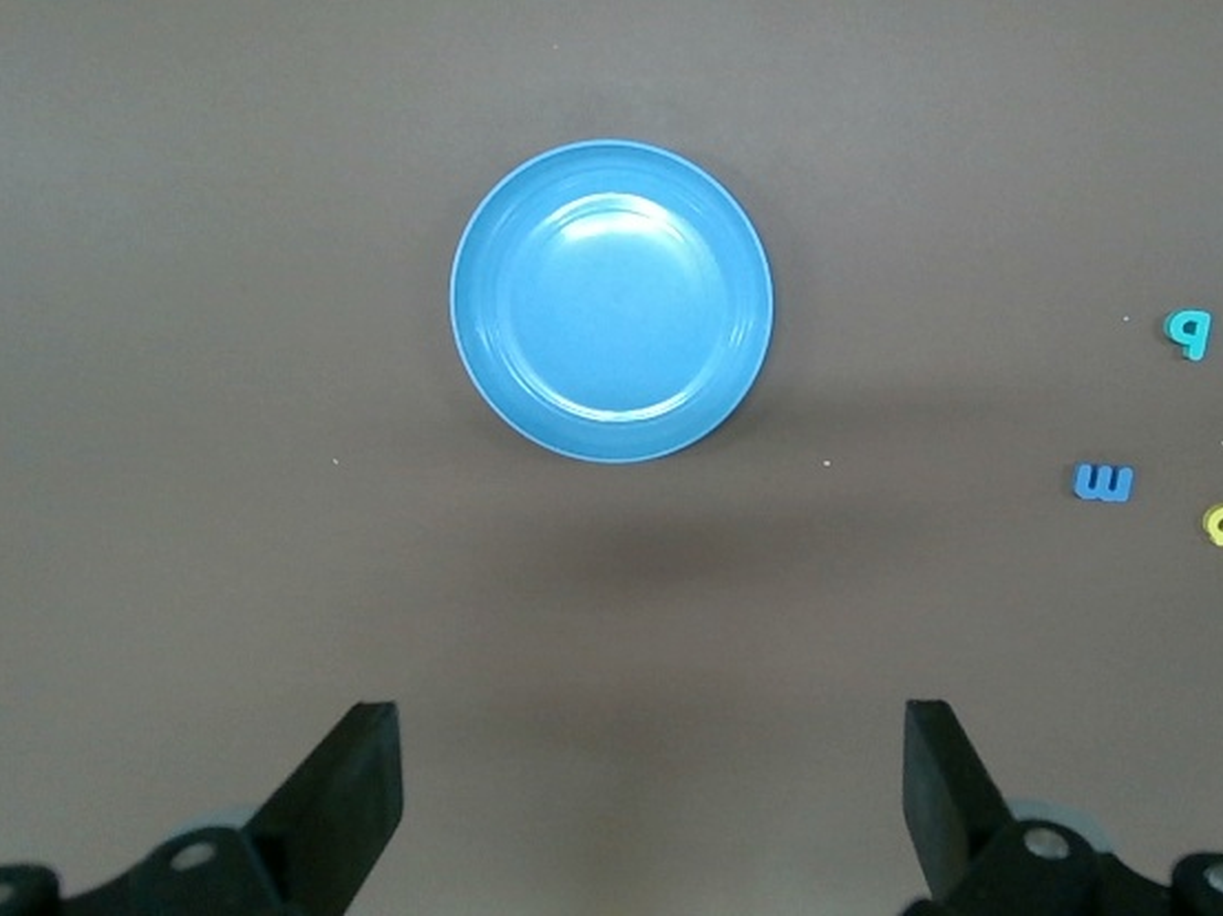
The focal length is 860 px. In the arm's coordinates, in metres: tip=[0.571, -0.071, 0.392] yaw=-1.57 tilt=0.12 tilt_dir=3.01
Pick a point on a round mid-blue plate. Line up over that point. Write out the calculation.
Round mid-blue plate: pixel (610, 277)
Where the gripper would land: (701, 367)
Gap right in the image ~ -0.056 m
Gap up in the image ~ 0.058 m
Image right, in the arm's axes = (cos(yaw), sin(yaw)) = (cos(-1.57), sin(-1.57)) = (0.001, -1.000)
Image up, in the arm's axes = (-sin(yaw), cos(yaw)) = (1.000, 0.001)
Move = gap right * image right + gap up * image up = -0.056 * (0.001, -1.000) + 0.058 * (1.000, 0.001) = (0.058, 0.056) m
New position = tip + move = (0.571, -0.071) + (0.058, 0.056) = (0.629, -0.015) m
Distance to move = sqrt(0.058**2 + 0.056**2) = 0.081 m
Already lined up (within 0.02 m)? 0.081 >= 0.02, so no
